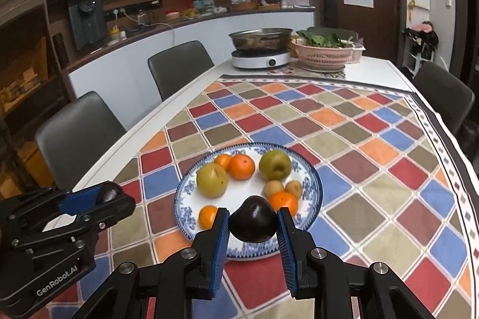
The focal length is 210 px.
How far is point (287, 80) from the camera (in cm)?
67.1
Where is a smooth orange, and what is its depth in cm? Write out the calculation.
Location: (241, 166)
Edges: (229, 161), (253, 173)
Apparent size = sqrt((253 - 229)^2 + (173 - 161)^2) = 27 px
Real size ≈ 4.1 cm
Distance = focal length * real size / apparent size = 210 * 4.1 / 27 = 31.9 cm
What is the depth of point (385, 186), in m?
0.290
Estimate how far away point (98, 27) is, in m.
0.904
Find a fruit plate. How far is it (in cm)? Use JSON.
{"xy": [189, 200], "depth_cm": 30.4}
